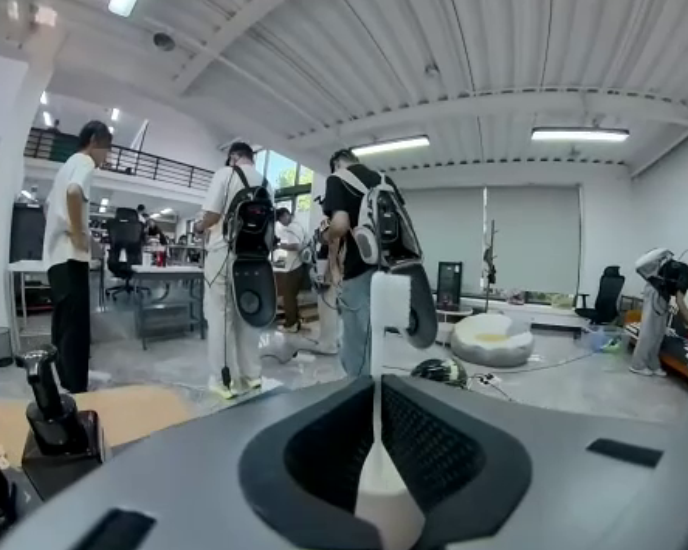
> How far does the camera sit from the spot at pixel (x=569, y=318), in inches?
107.7in
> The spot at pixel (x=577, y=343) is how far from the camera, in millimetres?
2288mm
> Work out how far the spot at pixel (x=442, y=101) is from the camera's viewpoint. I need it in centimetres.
208.8cm
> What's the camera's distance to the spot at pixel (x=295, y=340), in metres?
2.718m
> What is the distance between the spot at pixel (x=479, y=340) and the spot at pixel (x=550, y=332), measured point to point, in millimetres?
1859mm
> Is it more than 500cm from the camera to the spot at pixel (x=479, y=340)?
no
